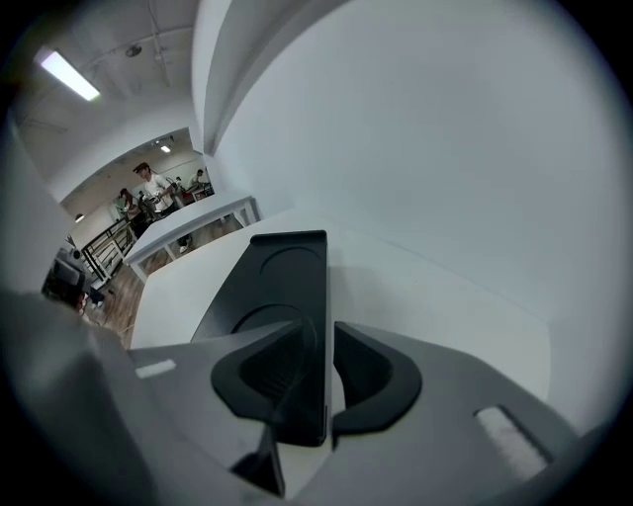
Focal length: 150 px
Is the spot at pixel x=398, y=193 more than 0.1m from where the picture was taken?
Yes
Where along the depth axis is the spot at pixel x=263, y=315, counting from the camera? Tell me briefly.
0.130m.
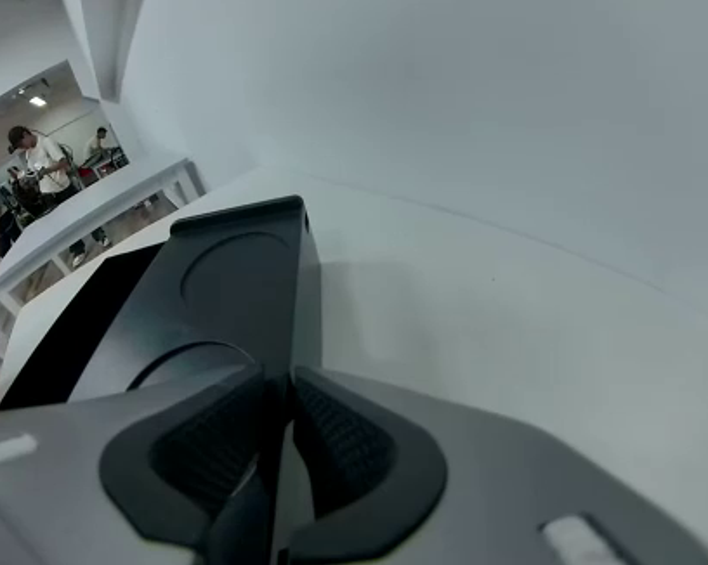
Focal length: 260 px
Is the spot at pixel x=419, y=134 more than 0.2m from where the picture was taken?
Yes
Where along the depth axis is the spot at pixel x=365, y=101, counting from the camera? Tell me briefly.
0.266m.
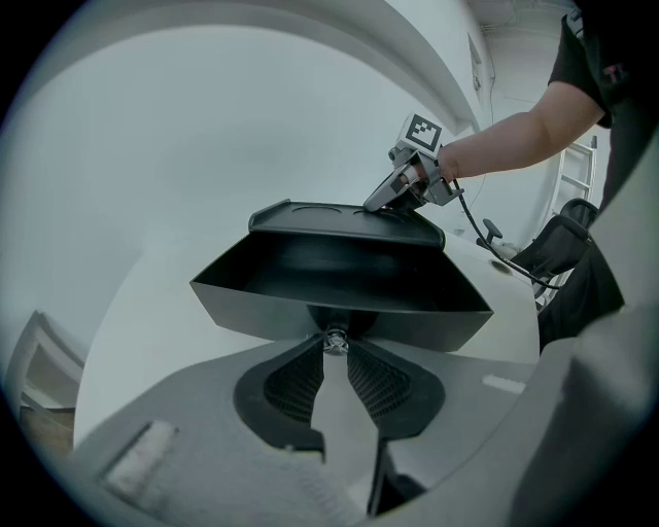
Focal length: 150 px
Is the spot at pixel x=249, y=222 more than 0.4m from where the picture was taken?
No
Where along the depth axis is the spot at pixel x=254, y=226, counting from the camera? Tell me briefly.
0.185m.
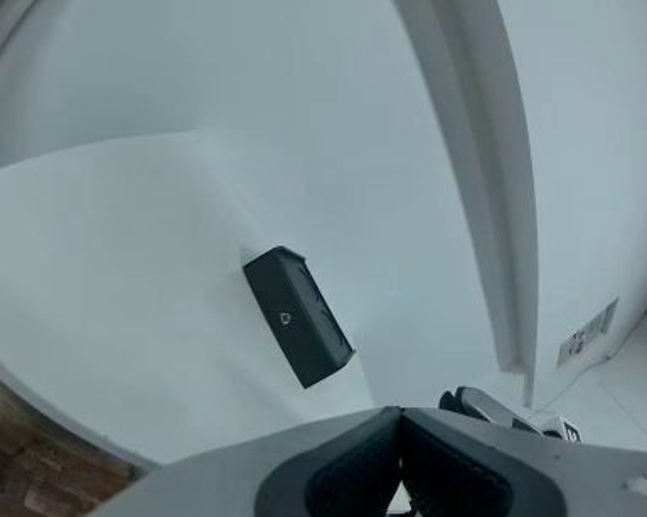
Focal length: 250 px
Is the spot at pixel x=408, y=344 more than 0.49m from where the picture was taken?
Yes
Where along the depth axis is the spot at pixel x=497, y=379, counting from the camera? Tell me briefly.
1.128m.
